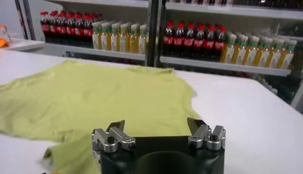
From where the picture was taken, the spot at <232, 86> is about 22.5 in away.
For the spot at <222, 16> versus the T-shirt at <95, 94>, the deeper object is the spot at <222, 16>.
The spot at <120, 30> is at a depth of 46.1 in.
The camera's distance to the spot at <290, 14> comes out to 36.6 in.
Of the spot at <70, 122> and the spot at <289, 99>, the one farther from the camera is the spot at <289, 99>.
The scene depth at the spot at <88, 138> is 10.8 in.
